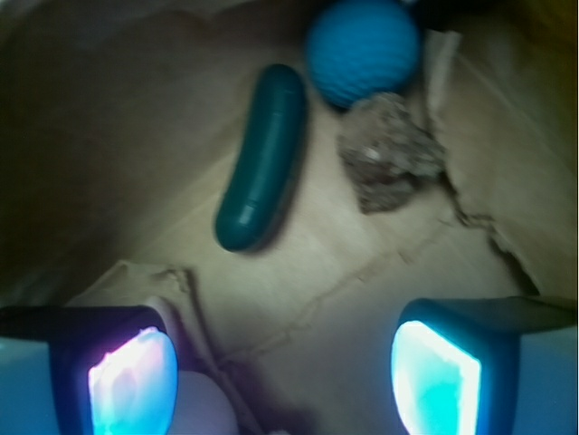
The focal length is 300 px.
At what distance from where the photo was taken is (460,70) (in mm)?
118

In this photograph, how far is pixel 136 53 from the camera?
3.74 inches

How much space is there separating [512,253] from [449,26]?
95 mm

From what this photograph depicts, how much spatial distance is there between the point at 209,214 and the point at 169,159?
1.09 inches

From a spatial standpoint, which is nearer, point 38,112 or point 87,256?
point 38,112

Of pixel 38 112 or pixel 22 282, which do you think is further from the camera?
pixel 22 282

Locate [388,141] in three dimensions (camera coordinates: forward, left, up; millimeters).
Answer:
(91, -35, 25)

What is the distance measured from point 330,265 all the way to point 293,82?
6.9 centimetres

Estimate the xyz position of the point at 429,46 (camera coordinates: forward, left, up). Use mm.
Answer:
(99, -54, 61)

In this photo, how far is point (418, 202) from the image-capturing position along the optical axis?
0.112 meters

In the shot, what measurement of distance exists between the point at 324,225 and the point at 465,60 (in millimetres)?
92

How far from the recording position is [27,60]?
0.078 meters

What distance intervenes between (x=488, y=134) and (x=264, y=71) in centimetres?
9.2

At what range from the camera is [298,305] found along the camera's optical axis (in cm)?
11.1

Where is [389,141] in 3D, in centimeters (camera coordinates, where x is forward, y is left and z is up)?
(9.1, -3.5, 2.5)

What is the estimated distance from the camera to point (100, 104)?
0.099 meters

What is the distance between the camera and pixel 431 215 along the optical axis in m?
0.111

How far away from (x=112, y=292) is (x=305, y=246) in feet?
0.267

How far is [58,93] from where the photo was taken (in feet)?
0.292

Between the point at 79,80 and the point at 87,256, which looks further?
the point at 87,256

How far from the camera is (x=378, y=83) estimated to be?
0.324ft
